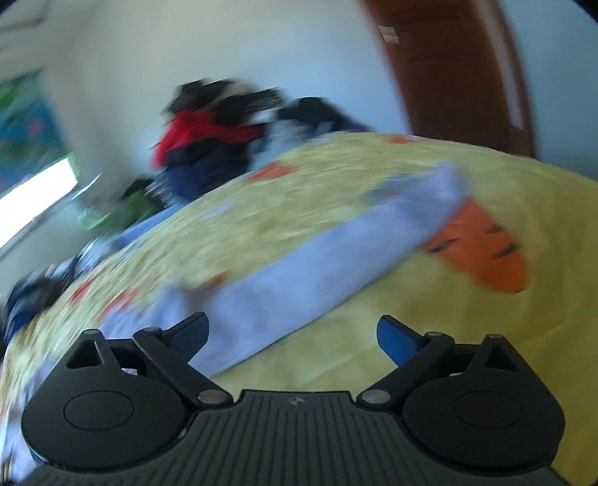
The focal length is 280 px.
**Question:** For the log: distance between the sheet seen at (349,349) and the spot at pixel (383,92)?
**Answer:** Approx. 197.0 centimetres.

**Question:** How far off is the spot at pixel (129,110) from whoever took this picture?
**Answer:** Approx. 208.0 centimetres.

**Question:** What depth does the camera see the spot at pixel (149,168) at?
**Answer:** Approx. 240.9 centimetres.

